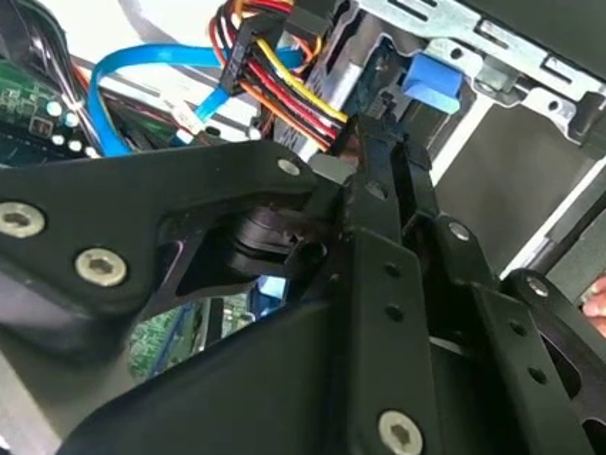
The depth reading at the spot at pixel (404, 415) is 7cm.
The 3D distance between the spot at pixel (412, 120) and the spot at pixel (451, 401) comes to 11cm.
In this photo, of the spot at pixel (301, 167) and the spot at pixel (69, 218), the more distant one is the spot at pixel (301, 167).
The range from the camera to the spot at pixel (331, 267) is 10cm.
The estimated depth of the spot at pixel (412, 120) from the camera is 17cm.
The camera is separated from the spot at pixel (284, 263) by 12cm.
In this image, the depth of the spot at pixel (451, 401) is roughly 8cm.
